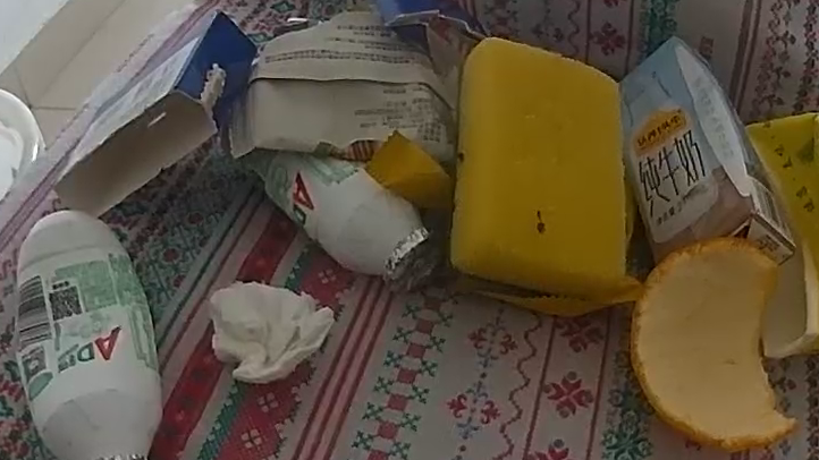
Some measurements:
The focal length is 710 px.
Say right or left: which way should the crumpled tissue move to be centred horizontally in this photo? Right.
Does the crumpled tissue measure under 10 cm across? (yes/no) Yes.
